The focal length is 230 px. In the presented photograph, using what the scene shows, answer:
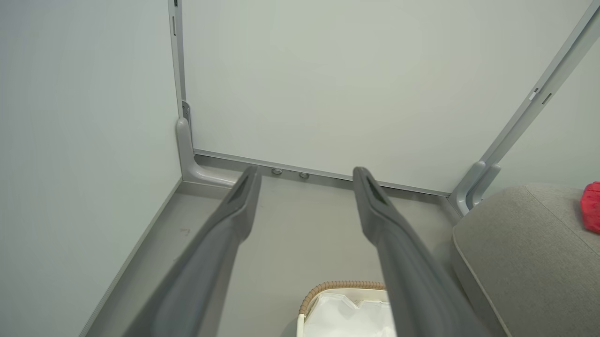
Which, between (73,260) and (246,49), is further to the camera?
(246,49)

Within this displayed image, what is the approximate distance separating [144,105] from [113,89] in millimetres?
81

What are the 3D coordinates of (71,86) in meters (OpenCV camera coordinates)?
(-0.260, -0.084, 0.242)

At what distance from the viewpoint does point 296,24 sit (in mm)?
529

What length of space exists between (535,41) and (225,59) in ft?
2.62

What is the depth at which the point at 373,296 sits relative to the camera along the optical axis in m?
0.43

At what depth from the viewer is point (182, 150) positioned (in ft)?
1.86

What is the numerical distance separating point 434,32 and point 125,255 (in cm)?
82.8

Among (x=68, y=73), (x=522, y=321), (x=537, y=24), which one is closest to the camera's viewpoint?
(x=68, y=73)

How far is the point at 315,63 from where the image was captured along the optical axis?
0.58 metres

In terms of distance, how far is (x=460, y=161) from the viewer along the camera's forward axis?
0.76 metres

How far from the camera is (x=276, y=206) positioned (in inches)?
28.58

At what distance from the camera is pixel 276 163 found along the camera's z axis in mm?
768

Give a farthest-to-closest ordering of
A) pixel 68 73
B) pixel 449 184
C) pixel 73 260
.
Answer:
pixel 449 184, pixel 73 260, pixel 68 73

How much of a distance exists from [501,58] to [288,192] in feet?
2.35

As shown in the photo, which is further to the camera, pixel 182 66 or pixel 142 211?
pixel 182 66

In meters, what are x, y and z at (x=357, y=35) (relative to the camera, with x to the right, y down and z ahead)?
(0.138, -0.304, 0.544)

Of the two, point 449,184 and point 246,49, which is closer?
point 246,49

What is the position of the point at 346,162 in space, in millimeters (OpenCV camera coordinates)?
(154, 5, 766)

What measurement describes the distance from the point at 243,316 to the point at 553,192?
0.71 metres

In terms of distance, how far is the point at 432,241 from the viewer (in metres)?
0.74

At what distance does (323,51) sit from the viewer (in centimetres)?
56.4

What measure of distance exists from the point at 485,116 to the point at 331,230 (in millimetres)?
581
